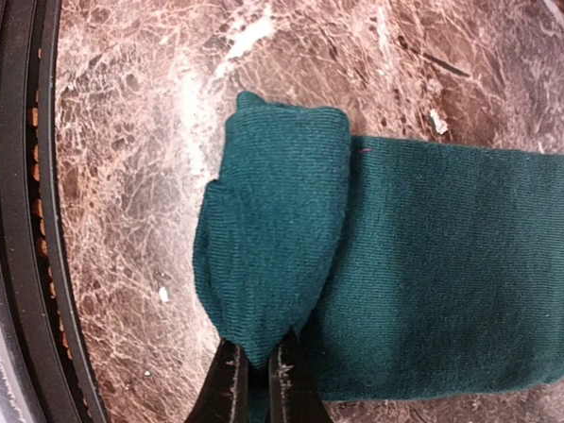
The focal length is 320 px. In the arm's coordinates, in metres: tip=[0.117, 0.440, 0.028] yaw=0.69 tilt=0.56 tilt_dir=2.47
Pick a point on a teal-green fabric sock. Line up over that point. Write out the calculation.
Teal-green fabric sock: at (275, 245)
Going straight down, the gripper lands at: (259, 342)
Error right in the picture ≈ 0.005 m
Error up in the picture ≈ 0.026 m
Picture right, in the arm's axes = (cos(yaw), sin(yaw)) = (cos(0.69), sin(0.69)) = (0.771, 0.637)
Picture up, in the arm's axes = (-sin(yaw), cos(yaw)) = (-0.637, 0.771)
Move = error right × picture right + error up × picture up = 0.005 × (0.771, 0.637) + 0.026 × (-0.637, 0.771) = (-0.013, 0.023) m
Goal = tip + move = (0.117, 0.440) + (-0.013, 0.023) = (0.104, 0.463) m
Distance to move = √((-0.013)² + 0.023²) = 0.026 m
Lined up to begin with (within 0.02 m)? 0.026 ≥ 0.02, so no
